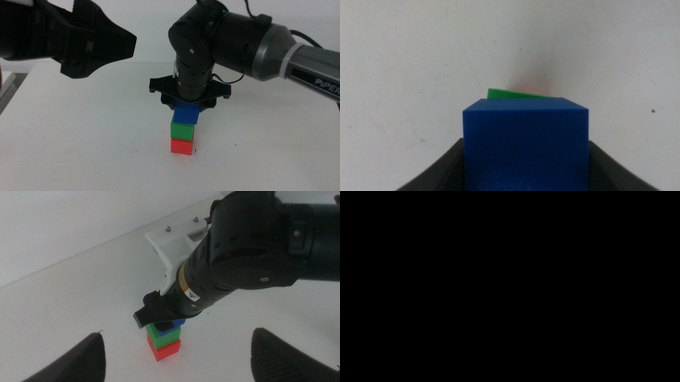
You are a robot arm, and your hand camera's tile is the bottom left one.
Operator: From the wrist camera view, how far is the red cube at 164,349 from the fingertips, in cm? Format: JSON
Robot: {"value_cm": 34.5}
